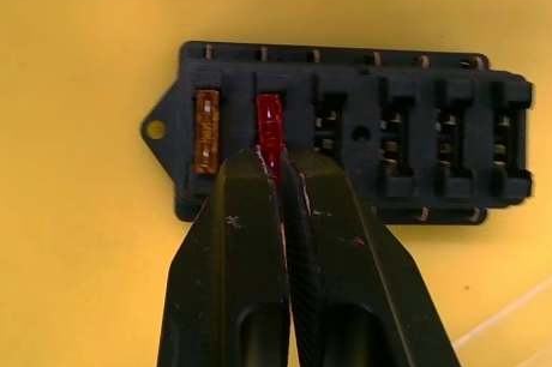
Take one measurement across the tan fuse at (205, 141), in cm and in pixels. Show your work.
Actual span ~ 1.9 cm
Opposite edges: (205, 90), (205, 174)
Span in pixels = 174 - 90 = 84 px
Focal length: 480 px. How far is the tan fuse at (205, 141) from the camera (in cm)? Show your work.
Depth = focal length * actual span / span in pixels = 480 * 1.9 / 84 = 10.9 cm
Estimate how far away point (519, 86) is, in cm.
11.4
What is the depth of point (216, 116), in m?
0.109
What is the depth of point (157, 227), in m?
0.132
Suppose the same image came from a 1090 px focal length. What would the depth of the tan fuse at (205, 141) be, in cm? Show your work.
Depth = focal length * actual span / span in pixels = 1090 * 1.9 / 84 = 24.7 cm
